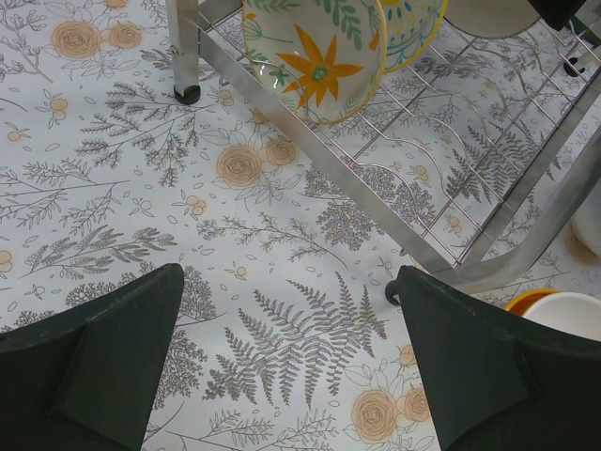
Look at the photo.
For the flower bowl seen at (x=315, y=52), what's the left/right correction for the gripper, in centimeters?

right by 1.9

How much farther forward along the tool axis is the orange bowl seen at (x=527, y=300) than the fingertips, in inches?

2.5

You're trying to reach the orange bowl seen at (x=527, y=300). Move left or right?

right

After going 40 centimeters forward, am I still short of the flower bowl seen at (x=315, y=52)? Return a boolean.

False

